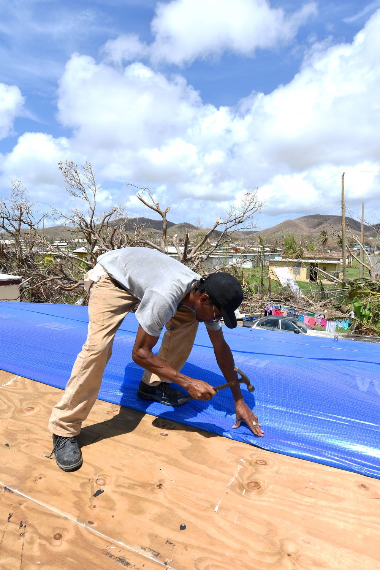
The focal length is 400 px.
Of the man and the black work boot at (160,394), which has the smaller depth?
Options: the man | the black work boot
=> the man
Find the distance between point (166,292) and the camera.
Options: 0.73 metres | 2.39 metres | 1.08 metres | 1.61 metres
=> 1.61 metres
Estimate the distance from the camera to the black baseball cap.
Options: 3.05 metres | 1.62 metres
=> 1.62 metres
